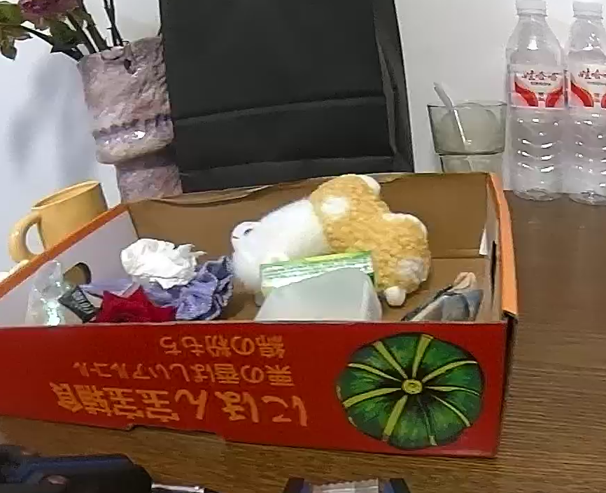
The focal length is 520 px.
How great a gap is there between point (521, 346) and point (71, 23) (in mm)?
610

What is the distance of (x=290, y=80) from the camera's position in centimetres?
53.3

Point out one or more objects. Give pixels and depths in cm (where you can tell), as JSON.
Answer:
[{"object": "red cardboard box", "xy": [234, 382], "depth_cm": 22.3}, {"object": "yellow mug", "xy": [66, 214], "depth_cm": 59.1}, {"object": "glass", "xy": [468, 134]}, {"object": "black paper bag", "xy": [276, 46], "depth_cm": 52.6}]

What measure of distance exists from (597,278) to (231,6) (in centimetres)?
45.1

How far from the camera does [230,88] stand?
56.2 cm

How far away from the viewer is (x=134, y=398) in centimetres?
24.9

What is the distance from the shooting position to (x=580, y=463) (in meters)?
0.190

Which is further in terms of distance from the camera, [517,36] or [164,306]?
[517,36]

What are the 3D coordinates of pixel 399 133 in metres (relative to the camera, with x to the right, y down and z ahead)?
(0.099, -0.123, 0.543)

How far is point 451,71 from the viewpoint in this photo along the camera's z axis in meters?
0.576

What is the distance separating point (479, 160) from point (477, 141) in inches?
0.83

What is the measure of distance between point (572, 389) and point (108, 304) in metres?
0.271

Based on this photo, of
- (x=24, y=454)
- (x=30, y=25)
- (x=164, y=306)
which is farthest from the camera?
(x=30, y=25)

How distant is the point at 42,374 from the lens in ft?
0.865

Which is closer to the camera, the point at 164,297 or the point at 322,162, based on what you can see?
the point at 164,297

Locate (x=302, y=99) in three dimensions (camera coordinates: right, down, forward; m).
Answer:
(-0.002, -0.156, 0.535)

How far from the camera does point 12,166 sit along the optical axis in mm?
896

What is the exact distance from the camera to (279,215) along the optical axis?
372 mm
